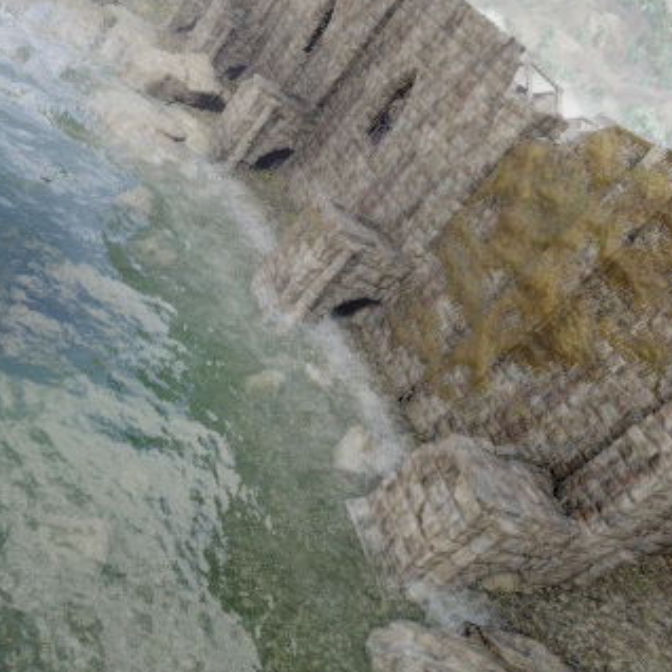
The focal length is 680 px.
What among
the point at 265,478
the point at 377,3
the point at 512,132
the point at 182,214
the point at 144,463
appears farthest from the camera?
the point at 377,3

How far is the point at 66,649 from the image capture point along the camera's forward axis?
10.0 m

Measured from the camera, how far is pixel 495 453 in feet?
51.3

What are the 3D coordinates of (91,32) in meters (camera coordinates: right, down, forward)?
(-12.25, -15.23, 31.90)

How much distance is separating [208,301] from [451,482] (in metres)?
9.44

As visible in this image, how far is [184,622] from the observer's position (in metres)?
11.6

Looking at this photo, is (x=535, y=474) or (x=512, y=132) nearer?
(x=535, y=474)

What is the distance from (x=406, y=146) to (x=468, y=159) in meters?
3.31

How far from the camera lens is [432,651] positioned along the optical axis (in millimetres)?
13201

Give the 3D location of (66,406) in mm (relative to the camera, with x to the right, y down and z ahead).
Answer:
(-5755, 1484, 13926)

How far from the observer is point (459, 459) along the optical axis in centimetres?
1424

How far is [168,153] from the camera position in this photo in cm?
2554

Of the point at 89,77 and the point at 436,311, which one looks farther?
the point at 89,77

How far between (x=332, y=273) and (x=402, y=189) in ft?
15.6

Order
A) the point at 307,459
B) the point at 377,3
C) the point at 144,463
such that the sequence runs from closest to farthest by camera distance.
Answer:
the point at 144,463, the point at 307,459, the point at 377,3

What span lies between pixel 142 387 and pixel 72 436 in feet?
8.59

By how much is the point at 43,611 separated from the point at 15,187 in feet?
44.4

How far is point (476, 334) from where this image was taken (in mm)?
19167

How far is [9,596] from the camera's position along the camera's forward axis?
10.1 m

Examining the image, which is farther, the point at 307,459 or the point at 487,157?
the point at 487,157

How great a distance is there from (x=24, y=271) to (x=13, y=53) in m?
15.0

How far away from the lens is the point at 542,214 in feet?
61.8

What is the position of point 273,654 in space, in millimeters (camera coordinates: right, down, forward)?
(-1148, 5515, 12095)
